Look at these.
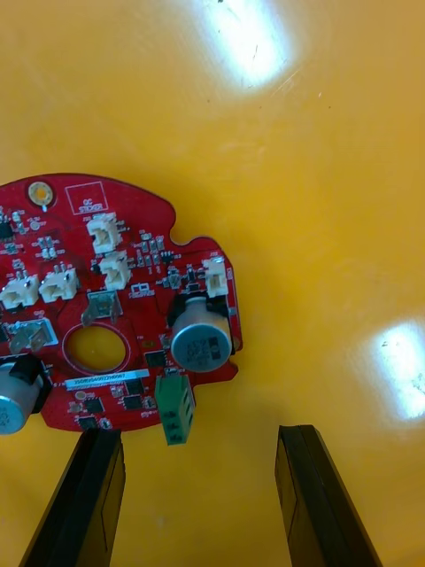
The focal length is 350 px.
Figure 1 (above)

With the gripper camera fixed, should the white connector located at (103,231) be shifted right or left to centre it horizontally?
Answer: right
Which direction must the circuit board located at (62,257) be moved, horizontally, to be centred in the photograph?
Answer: right
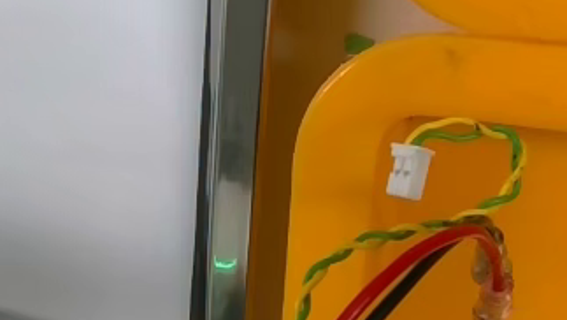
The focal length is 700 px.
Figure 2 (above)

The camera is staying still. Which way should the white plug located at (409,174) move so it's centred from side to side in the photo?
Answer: left
